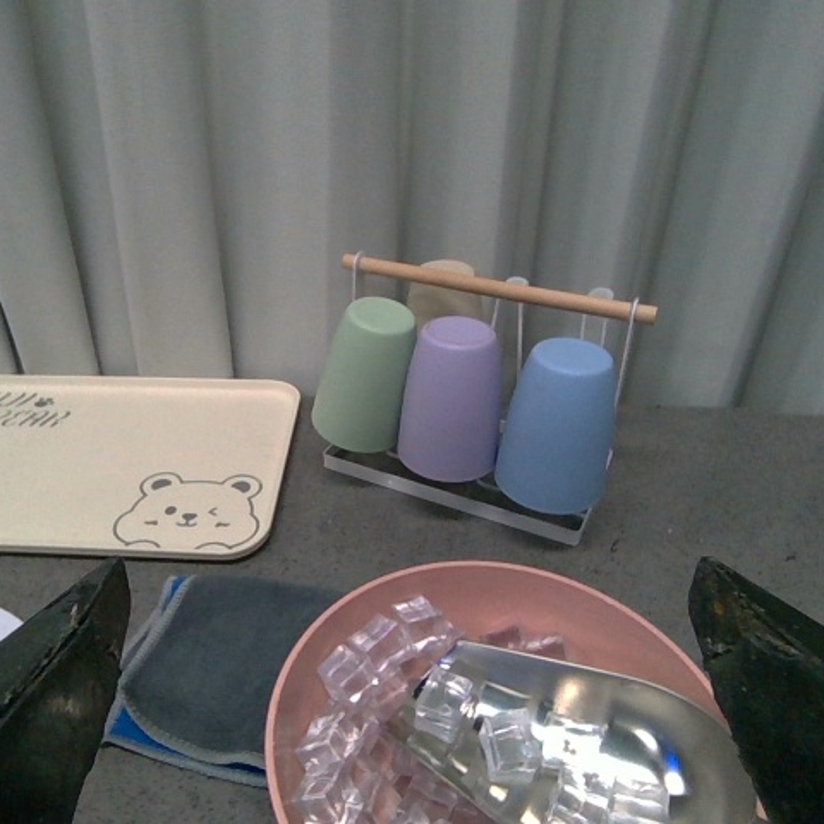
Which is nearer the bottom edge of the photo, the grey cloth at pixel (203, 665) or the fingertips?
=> the grey cloth at pixel (203, 665)
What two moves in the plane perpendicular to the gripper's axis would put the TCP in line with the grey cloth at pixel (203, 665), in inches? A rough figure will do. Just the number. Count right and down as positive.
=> -4, 11
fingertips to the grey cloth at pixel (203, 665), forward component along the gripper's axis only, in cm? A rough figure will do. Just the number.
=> 21
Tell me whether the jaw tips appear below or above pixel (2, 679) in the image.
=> above
